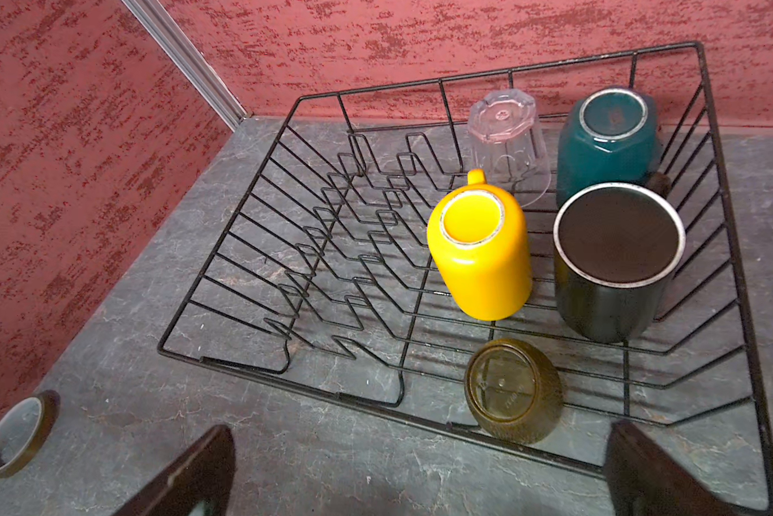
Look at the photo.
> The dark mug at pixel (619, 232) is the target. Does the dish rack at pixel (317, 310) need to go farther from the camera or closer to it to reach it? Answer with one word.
closer
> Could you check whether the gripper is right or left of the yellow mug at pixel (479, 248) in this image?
left
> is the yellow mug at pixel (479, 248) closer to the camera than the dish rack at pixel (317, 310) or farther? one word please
closer
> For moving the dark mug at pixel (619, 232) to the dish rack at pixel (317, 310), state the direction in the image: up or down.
down
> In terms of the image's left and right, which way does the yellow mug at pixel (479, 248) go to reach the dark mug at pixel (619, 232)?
right
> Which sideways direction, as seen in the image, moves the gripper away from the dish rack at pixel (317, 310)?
right
